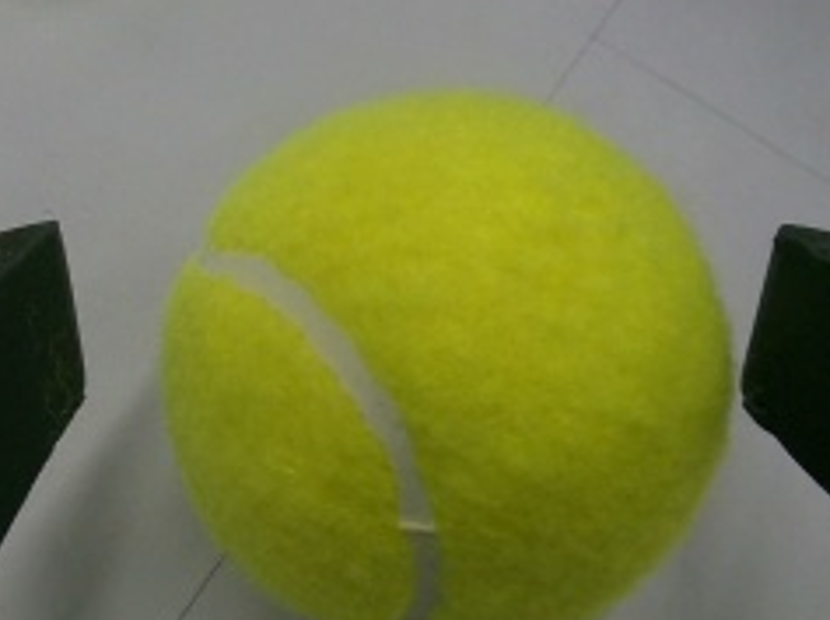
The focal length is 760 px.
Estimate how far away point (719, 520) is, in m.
0.129
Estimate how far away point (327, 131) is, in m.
0.080
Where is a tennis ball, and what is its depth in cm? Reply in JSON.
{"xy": [450, 341], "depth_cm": 6.5}
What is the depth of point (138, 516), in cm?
11.5
